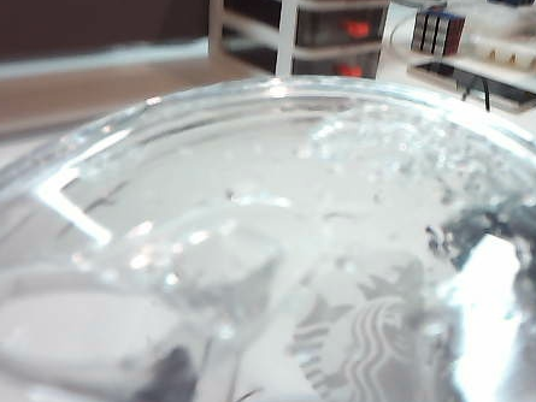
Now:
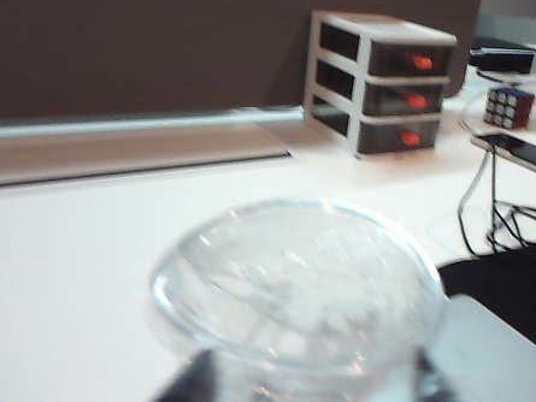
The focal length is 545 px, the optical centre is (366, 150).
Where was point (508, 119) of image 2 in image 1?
[438, 45]
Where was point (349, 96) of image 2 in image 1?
[276, 25]
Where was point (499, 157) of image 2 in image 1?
[443, 89]
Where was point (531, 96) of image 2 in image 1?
[462, 19]
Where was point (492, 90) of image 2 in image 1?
[420, 14]
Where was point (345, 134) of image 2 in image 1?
[271, 73]
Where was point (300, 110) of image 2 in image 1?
[204, 44]
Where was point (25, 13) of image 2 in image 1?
out of view
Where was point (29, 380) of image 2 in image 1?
out of view
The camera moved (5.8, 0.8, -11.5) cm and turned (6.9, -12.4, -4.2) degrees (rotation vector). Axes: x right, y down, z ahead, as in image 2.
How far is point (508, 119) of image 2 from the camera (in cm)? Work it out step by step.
Match in image 1: (438, 45)
Lens distortion: small
Corrected for the turn = (438, 45) rotated by (-6.9, 12.4, 4.2) degrees = (567, 118)
Parallax in x = 567 − 508 = 59 px
Pixels from centre = 567 − 366 = 201 px
Depth = (focal length × move right − pixels from centre × move ahead) / parallax = (545 × 5.8 − 201 × (-11.5)) / 59 = (3161 − (-2311.5)) / 59 = 5472.5 / 59 = 92.8 cm
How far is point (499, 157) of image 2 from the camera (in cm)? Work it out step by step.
Match in image 1: (443, 89)
Lens distortion: small
Corrected for the turn = (443, 89) rotated by (-6.9, 12.4, 4.2) degrees = (570, 164)
Parallax in x = 570 − 499 = 71 px
Pixels from centre = 570 − 366 = 204 px
Depth = (focal length × move right − pixels from centre × move ahead) / parallax = (545 × 5.8 − 204 × (-11.5)) / 71 = (3161 − (-2346)) / 71 = 5507 / 71 = 77.6 cm
